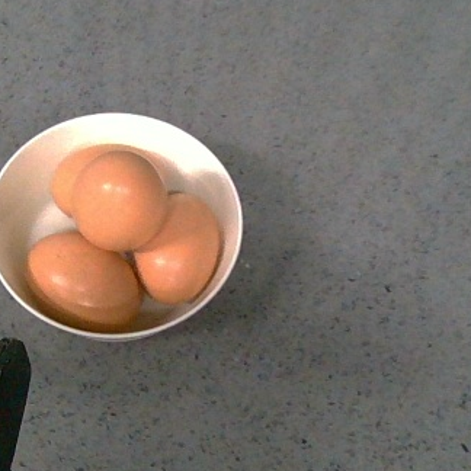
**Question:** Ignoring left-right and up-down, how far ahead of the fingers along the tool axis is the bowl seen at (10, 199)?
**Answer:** 6.8 in

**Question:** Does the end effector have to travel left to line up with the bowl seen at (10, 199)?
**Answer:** yep

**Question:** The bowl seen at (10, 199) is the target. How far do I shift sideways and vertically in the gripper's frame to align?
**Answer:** left 4.1 in and down 2.3 in

